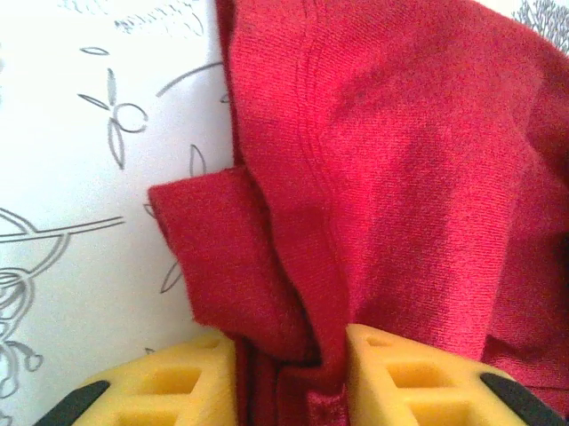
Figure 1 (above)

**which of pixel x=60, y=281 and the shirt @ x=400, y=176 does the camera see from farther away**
the shirt @ x=400, y=176

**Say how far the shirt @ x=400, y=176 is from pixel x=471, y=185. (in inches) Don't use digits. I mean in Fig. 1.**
one inch

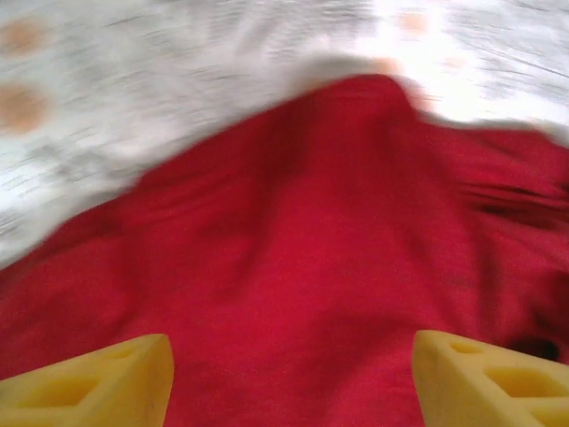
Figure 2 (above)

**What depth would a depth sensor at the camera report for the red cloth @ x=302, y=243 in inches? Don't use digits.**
eight inches

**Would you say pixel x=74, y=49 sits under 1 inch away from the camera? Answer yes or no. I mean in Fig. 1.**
no

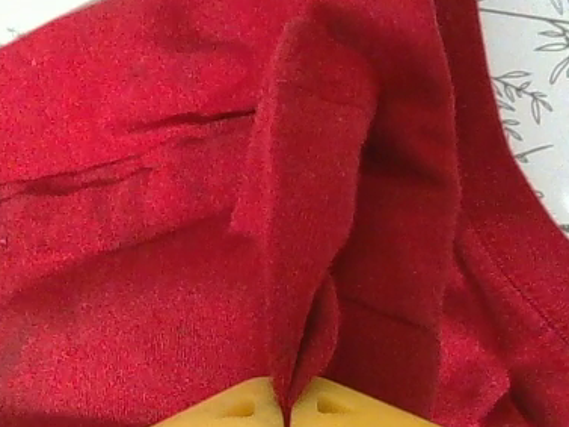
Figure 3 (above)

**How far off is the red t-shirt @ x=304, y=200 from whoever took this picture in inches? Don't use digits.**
five inches

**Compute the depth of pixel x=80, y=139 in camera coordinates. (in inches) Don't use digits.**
seven inches

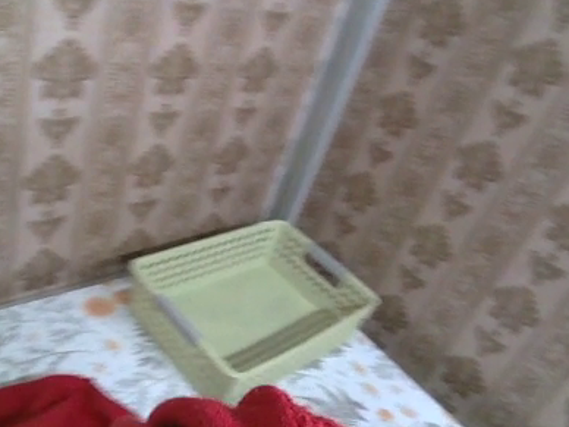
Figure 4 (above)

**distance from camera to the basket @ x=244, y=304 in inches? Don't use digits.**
thirty-two inches

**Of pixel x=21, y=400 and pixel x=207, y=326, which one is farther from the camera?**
pixel x=207, y=326

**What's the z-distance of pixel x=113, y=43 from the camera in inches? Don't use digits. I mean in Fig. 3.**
seven inches

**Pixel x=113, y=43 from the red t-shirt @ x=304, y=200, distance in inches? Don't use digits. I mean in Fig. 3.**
four inches

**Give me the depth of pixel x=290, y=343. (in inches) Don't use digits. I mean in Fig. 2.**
eight inches

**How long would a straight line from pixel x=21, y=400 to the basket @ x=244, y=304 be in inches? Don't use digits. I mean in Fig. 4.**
fourteen inches

